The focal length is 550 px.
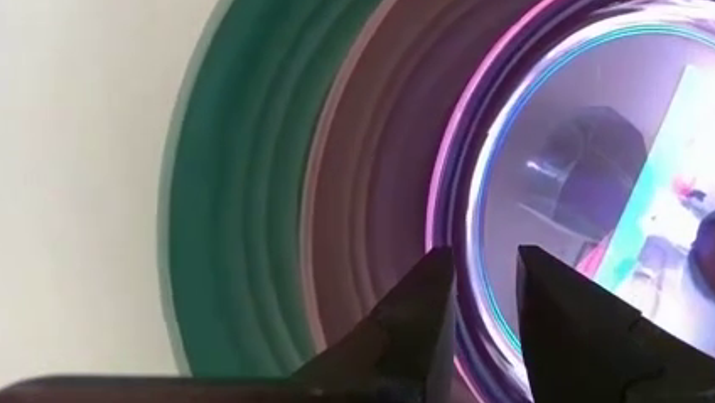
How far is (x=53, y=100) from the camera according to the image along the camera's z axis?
150mm

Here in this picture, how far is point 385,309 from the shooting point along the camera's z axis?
7.6 centimetres

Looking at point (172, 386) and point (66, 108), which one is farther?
point (66, 108)

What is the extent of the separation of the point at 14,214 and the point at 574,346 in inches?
5.71

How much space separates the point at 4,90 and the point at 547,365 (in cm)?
14.5

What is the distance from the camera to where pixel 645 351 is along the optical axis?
6.1 centimetres

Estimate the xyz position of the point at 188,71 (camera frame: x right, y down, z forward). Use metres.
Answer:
(-0.044, -0.034, 0.148)

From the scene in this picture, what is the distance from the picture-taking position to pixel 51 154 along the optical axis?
0.15m

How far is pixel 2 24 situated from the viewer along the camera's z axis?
0.14 m

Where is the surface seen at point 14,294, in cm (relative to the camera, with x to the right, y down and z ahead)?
(-9.0, 2.4, 15.8)

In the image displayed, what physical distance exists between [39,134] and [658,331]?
0.15m

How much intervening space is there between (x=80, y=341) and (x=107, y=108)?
6.5 cm

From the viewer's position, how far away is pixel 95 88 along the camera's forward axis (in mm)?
151

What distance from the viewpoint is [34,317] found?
16.0cm

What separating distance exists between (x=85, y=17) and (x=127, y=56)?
0.044 ft

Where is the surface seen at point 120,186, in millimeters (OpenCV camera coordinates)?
(-63, -4, 157)

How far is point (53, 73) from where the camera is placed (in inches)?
5.86

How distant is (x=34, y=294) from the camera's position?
15.9 centimetres
